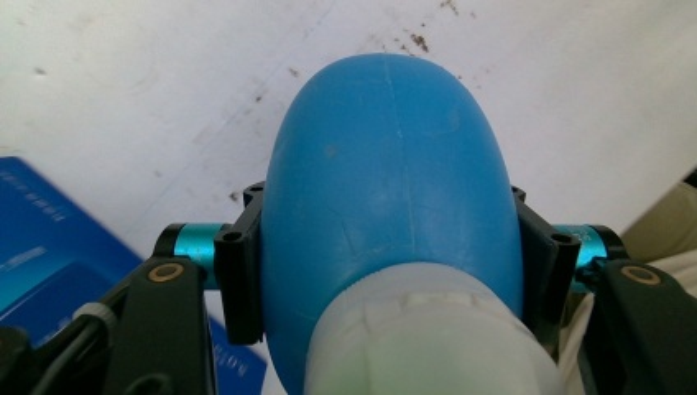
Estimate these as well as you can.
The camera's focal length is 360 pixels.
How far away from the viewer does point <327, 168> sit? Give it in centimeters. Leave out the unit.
8.0
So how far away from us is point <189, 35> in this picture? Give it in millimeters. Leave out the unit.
243
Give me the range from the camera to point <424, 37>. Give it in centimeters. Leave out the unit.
25.5
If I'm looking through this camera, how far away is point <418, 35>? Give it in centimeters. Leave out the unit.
25.4
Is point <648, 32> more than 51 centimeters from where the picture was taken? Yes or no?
no
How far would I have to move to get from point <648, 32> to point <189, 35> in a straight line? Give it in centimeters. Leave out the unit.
33.8
